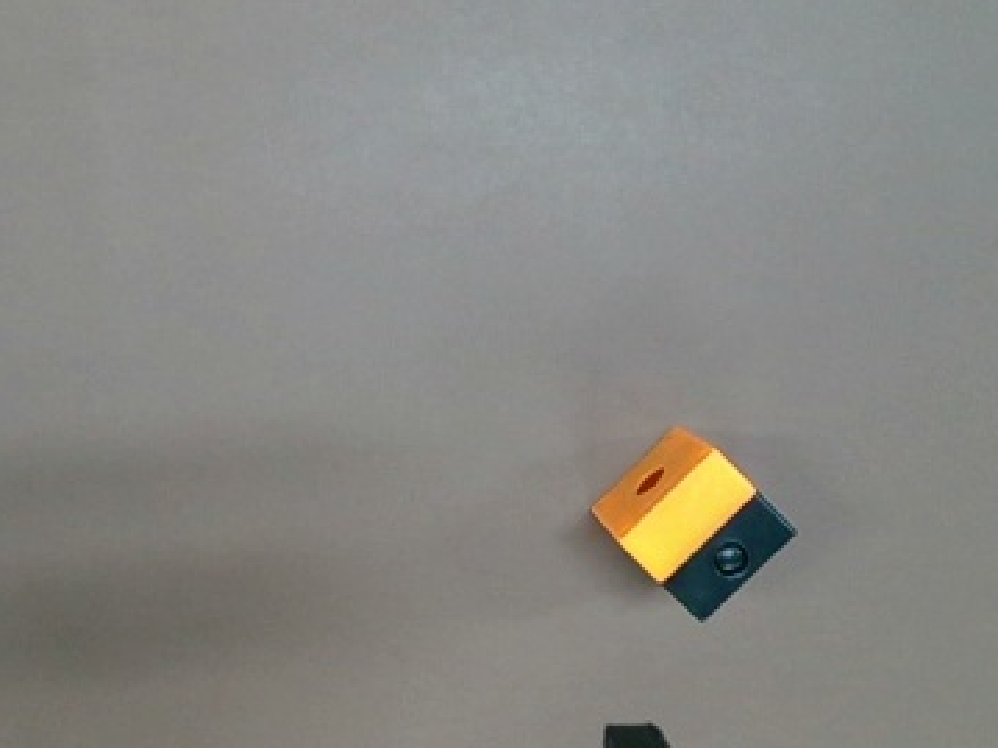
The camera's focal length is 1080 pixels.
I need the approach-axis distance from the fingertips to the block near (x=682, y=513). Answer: The gripper's remaining advance to be level with the block near (x=682, y=513) is 39.5 centimeters.
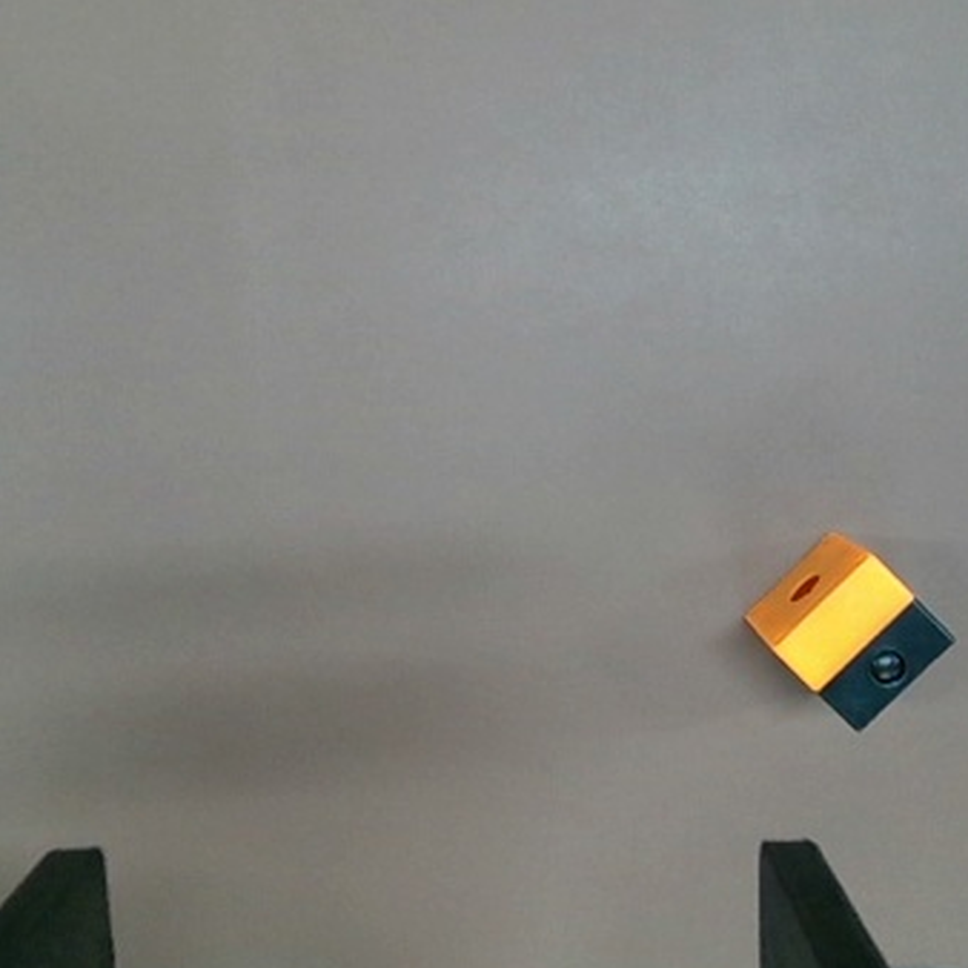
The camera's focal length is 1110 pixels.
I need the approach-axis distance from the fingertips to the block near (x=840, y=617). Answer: The gripper's remaining advance to be level with the block near (x=840, y=617) is 39.8 centimeters.
